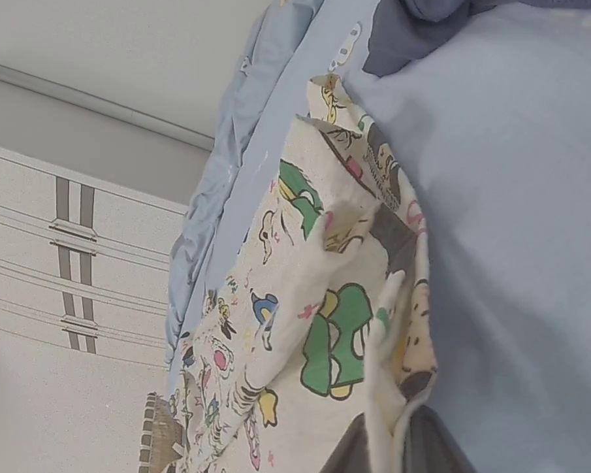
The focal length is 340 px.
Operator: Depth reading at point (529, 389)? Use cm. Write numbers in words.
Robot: Six centimetres
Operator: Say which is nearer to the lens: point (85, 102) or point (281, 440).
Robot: Point (281, 440)
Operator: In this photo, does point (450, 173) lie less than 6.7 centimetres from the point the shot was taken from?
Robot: Nope
